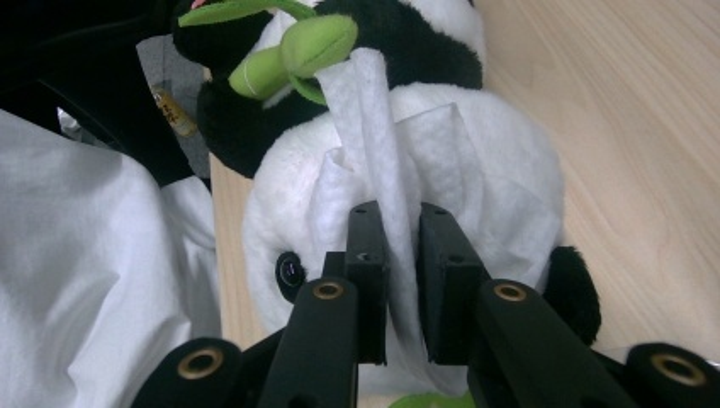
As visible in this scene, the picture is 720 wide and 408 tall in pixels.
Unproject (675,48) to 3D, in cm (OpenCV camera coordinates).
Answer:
(20.5, -10.1, 23.8)

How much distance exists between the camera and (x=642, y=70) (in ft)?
0.775

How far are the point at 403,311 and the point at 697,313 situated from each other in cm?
17.3

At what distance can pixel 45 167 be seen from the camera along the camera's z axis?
0.313m

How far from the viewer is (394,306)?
88mm

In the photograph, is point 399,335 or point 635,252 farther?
point 635,252

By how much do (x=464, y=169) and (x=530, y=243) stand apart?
0.103 feet

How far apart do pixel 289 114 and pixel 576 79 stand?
0.644 ft

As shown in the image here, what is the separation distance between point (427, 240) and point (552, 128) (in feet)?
0.617

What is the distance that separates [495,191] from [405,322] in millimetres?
52

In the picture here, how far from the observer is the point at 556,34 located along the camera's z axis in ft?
0.866

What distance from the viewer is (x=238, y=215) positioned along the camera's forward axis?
25.0 cm

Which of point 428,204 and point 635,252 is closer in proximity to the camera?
point 428,204

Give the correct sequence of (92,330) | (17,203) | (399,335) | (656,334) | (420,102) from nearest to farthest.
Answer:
(399,335), (420,102), (656,334), (92,330), (17,203)

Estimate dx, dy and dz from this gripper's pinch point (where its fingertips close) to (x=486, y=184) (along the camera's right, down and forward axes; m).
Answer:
(0.030, -0.013, 0.002)

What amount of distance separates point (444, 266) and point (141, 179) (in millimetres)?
360

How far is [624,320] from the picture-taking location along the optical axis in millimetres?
177

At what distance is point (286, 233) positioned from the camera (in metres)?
0.123

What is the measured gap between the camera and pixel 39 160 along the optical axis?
12.27 inches

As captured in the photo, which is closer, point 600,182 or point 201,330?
point 600,182

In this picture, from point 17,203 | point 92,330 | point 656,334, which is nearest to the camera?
point 656,334

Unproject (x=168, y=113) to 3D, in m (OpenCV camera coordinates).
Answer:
(-0.585, -0.278, 1.125)

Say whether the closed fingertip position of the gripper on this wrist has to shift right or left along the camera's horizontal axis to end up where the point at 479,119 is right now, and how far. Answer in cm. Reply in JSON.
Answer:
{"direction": "right", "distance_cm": 3.3}

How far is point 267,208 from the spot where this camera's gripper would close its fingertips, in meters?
0.044

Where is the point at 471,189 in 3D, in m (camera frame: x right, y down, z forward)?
(0.034, -0.004, 0.111)

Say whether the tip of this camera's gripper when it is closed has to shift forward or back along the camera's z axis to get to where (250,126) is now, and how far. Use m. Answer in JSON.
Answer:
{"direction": "forward", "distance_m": 0.064}

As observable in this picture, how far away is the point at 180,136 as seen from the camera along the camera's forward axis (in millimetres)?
1233
